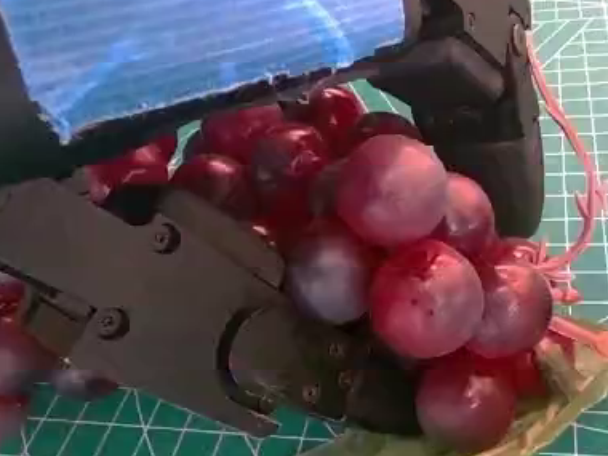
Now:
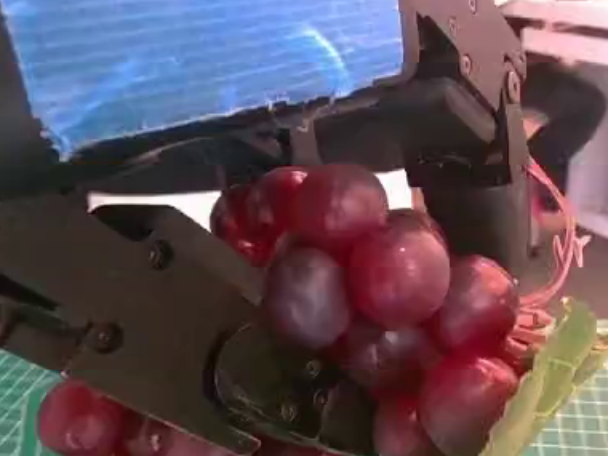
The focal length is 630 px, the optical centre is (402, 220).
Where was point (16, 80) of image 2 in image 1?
on the gripper
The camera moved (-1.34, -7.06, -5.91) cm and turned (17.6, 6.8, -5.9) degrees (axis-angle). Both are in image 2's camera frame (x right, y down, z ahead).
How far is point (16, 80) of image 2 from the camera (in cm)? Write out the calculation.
Same point in image 1: it moves with the camera, so can't triangulate
Estimated depth ~ 5.2 cm
